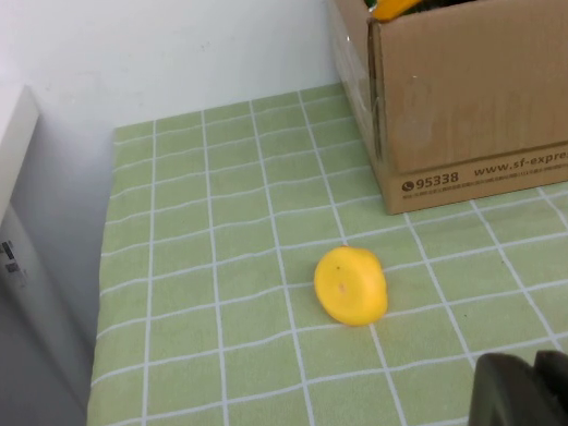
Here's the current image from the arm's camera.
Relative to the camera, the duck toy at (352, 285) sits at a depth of 411 mm.
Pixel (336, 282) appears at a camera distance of 419 mm.
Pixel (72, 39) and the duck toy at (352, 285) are 398 mm apart.
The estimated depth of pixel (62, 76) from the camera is 662 mm.
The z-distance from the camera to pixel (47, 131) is 696 mm.
